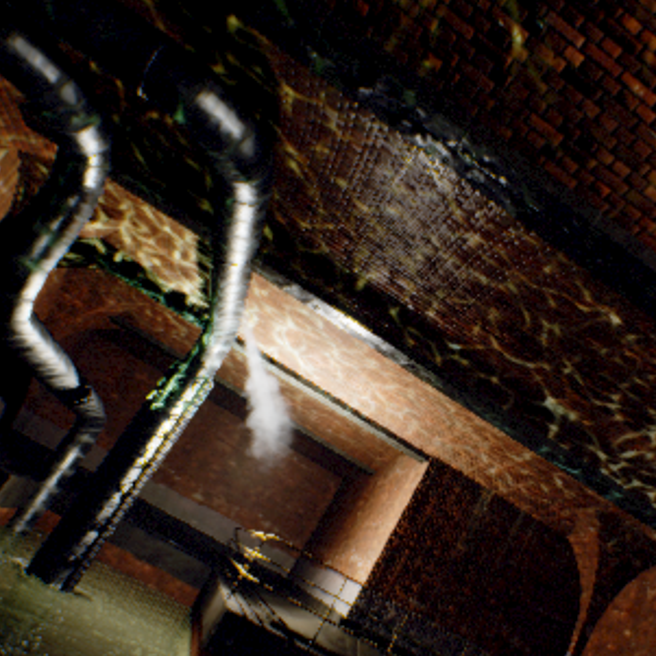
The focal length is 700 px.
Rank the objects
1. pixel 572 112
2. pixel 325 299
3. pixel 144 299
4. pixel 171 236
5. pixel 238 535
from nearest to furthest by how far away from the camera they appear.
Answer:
pixel 572 112 → pixel 325 299 → pixel 171 236 → pixel 144 299 → pixel 238 535

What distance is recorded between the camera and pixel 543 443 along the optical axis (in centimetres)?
1007

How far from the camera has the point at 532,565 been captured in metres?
14.5

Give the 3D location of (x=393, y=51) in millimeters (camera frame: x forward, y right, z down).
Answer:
(5322, 524, -2004)

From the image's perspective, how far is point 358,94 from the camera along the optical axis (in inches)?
226

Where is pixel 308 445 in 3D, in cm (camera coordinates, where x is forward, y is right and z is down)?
(2342, -52, 401)

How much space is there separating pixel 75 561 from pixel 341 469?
1180 cm

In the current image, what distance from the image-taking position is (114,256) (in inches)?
581

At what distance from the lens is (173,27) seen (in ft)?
24.0

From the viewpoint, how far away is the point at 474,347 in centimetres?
936

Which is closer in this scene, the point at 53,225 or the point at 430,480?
the point at 53,225

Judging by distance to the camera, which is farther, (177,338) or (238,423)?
(238,423)

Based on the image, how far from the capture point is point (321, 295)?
10.1 meters

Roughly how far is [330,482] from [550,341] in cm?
1695

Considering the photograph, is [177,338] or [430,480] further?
[177,338]

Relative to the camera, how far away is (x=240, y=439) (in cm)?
2411

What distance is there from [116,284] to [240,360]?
11.0ft

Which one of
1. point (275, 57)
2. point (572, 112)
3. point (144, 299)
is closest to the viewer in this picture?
point (572, 112)

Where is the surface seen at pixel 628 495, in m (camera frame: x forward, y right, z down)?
(10.09, 4.71, 2.64)

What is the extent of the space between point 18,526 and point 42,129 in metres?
10.6

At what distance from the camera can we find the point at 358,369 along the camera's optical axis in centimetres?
1348

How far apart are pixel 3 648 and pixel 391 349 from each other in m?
8.54

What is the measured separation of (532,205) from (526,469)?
884 centimetres
